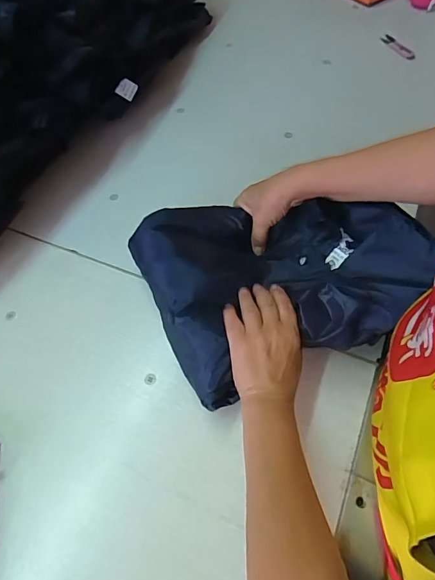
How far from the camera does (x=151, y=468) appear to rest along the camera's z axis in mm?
452

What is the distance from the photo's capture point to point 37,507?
438mm

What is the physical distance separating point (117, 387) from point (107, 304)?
12.3cm

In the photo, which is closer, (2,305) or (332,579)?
(332,579)

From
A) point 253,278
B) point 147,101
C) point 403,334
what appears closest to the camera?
point 403,334

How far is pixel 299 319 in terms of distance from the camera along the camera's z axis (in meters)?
0.432

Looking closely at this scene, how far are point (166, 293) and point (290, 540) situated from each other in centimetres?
27.1

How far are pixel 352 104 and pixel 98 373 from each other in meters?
0.808

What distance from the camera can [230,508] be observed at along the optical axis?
16.90 inches

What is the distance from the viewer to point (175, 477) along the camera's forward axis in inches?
17.57

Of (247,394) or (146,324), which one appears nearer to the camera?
(247,394)

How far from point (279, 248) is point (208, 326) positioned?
15.6 centimetres

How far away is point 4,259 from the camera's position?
60.9cm

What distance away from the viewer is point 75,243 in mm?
611

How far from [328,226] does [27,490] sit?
1.476ft

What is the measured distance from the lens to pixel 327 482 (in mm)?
436

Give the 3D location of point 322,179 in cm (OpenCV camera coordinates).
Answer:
(12.0, -12.6, 44.9)

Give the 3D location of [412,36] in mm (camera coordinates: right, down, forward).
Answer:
(442, -572, 869)

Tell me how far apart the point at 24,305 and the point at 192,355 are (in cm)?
27.7

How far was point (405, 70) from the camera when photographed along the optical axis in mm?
886

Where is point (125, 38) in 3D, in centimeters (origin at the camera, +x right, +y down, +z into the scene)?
(-15.5, -42.5, 66.2)

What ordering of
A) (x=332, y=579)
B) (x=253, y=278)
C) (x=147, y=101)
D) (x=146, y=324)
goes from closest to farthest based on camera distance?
1. (x=332, y=579)
2. (x=253, y=278)
3. (x=146, y=324)
4. (x=147, y=101)
